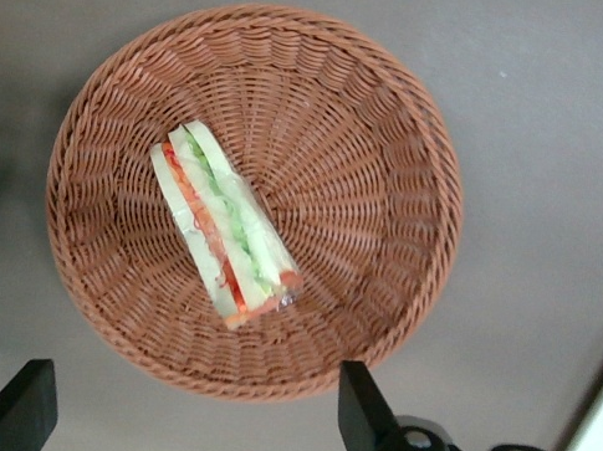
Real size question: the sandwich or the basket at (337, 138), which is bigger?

the basket

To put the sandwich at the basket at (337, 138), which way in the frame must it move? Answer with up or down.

up

